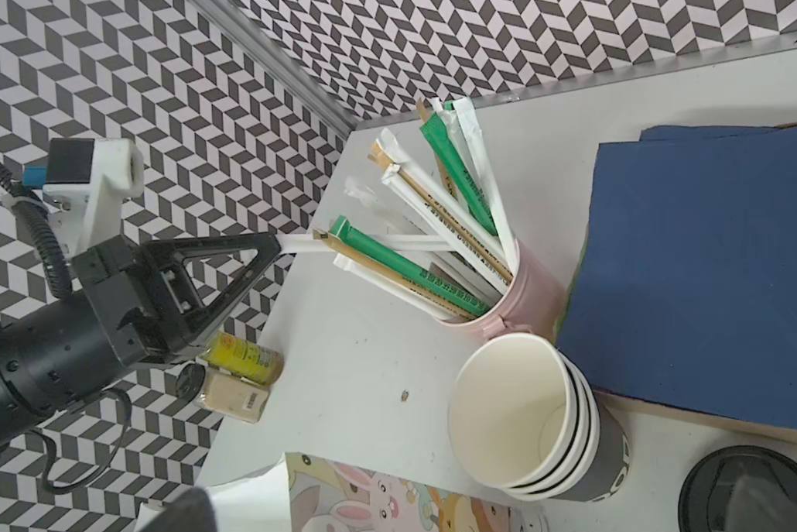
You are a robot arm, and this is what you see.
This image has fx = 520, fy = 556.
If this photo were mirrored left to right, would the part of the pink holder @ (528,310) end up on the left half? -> Yes.
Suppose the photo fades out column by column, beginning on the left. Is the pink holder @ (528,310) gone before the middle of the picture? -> No.
